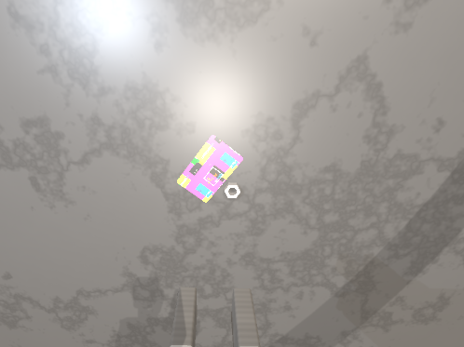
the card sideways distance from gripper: Left: 4 millimetres.
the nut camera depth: 381 millimetres.
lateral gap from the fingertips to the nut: Right: 23 millimetres.
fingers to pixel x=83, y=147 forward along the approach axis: 265 millimetres.
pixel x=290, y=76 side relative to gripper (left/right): Right.
